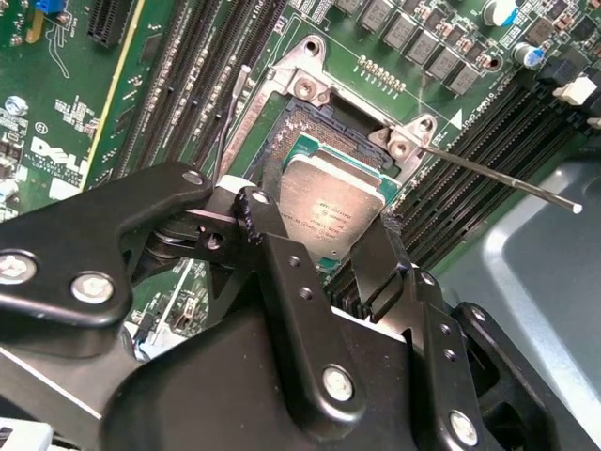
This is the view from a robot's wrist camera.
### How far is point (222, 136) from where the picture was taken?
6.2 inches

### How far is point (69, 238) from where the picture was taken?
2.7 inches

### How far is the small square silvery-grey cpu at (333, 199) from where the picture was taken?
5.6 inches

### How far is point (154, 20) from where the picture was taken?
4.7 inches

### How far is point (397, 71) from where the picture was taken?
5.6 inches

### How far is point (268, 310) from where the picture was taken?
3.1 inches

